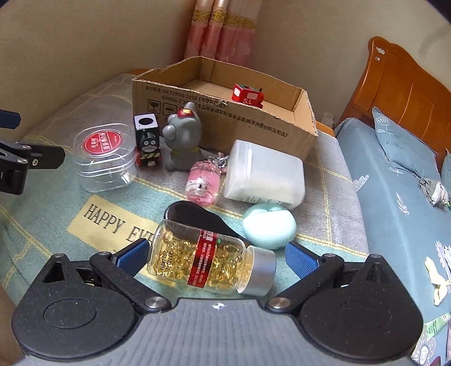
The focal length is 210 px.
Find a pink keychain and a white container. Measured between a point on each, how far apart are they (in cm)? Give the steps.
Pink keychain: at (204, 179), depth: about 20.6 cm
White container: at (262, 174), depth: about 21.0 cm
Gap in the image plane: about 5.8 cm
Depth gap = 21.0 - 20.6 = 0.4 cm
Straight-line distance = sqrt(gap in the image plane^2 + depth gap^2) = sqrt(5.8^2 + 0.4^2) = 5.8 cm
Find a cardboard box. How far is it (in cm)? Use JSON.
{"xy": [284, 126], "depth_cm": 22.7}
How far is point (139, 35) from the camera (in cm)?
41.3
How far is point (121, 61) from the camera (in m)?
0.41
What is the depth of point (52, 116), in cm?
26.9
